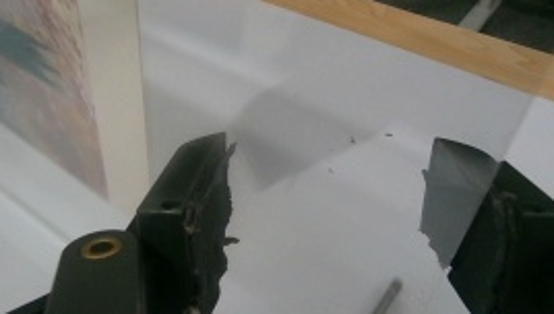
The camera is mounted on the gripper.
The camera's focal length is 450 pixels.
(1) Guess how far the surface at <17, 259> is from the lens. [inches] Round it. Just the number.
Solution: 8
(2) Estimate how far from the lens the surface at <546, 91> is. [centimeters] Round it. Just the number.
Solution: 32
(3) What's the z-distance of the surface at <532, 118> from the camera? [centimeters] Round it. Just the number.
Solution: 28
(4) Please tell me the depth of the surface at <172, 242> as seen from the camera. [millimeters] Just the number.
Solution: 67
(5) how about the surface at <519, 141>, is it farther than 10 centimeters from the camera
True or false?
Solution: true
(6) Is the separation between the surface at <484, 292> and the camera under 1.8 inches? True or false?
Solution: false
